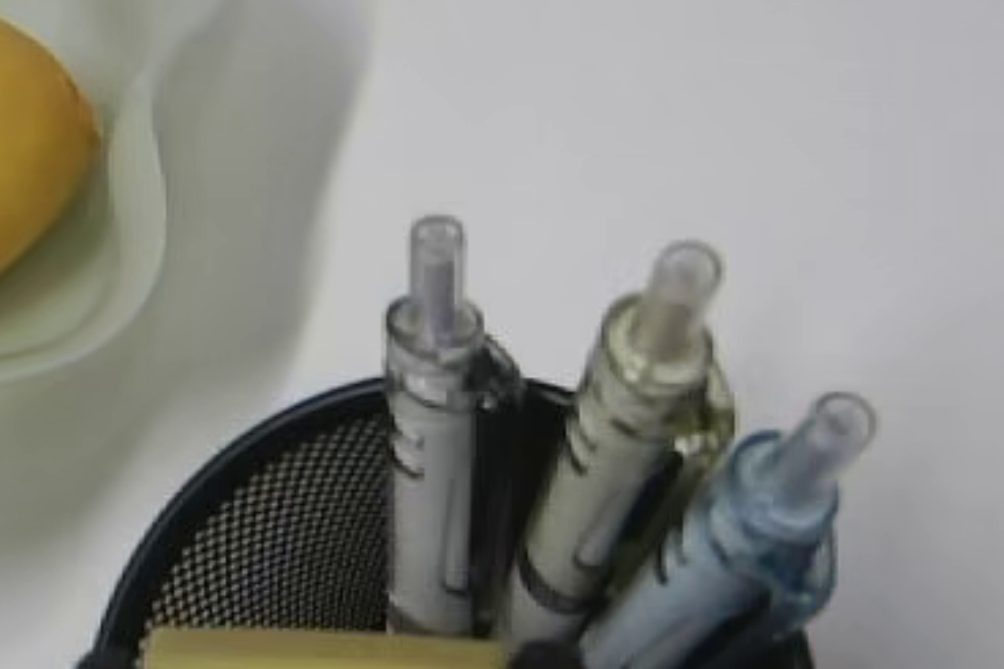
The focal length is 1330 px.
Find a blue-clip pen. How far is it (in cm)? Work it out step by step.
Pixel: (746, 569)
Edges: (689, 509), (815, 612)
Span in the image = √((815 - 689)² + (612 - 509)²) = 163 px
True span ≈ 1.5 cm
Distance from the camera = focal length × true span / span in the image = 1330 × 1.5 / 163 = 12.2 cm
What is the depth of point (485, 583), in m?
0.165
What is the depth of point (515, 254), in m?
0.267
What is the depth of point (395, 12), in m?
0.291
